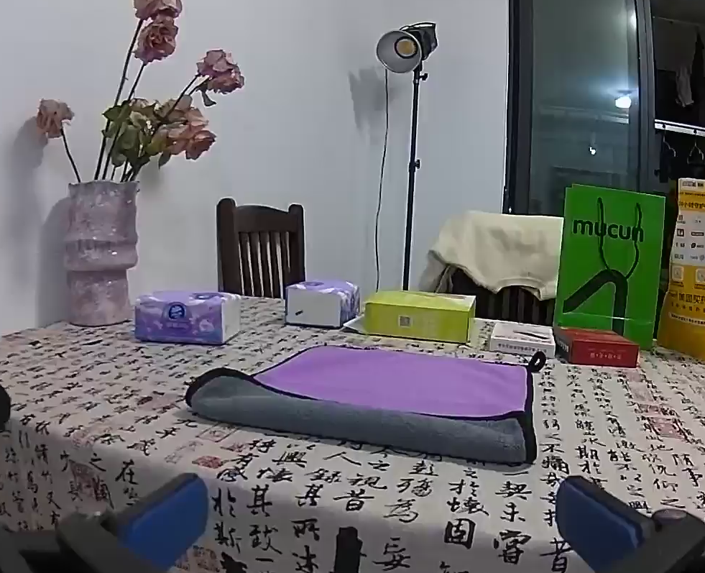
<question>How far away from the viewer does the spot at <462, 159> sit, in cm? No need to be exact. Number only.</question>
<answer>233</answer>
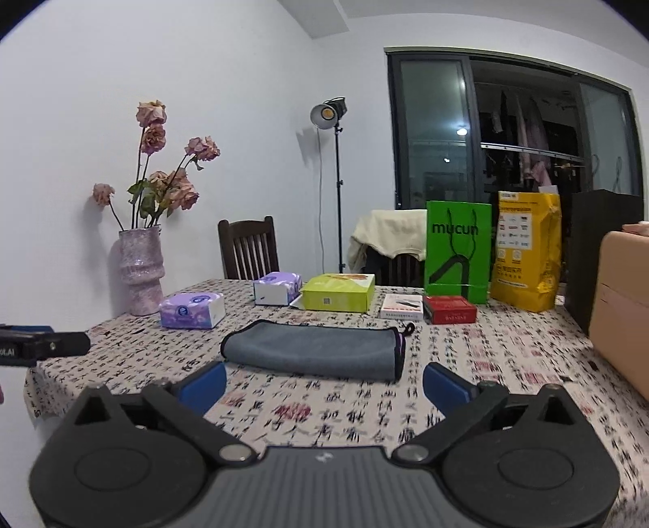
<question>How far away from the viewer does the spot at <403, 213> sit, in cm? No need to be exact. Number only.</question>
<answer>162</answer>
